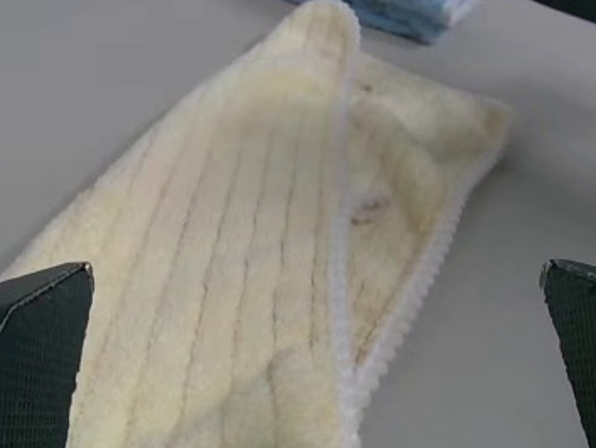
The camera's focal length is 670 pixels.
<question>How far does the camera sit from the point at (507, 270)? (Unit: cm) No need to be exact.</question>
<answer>approx. 28 cm</answer>
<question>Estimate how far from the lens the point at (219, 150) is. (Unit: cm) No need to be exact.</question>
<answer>approx. 29 cm</answer>
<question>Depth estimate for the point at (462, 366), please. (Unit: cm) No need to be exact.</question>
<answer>approx. 23 cm</answer>
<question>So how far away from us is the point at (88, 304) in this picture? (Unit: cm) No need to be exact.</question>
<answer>approx. 10 cm</answer>
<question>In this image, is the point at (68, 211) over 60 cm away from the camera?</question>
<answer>no</answer>
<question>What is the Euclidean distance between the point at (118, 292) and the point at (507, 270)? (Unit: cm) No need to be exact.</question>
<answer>approx. 16 cm</answer>
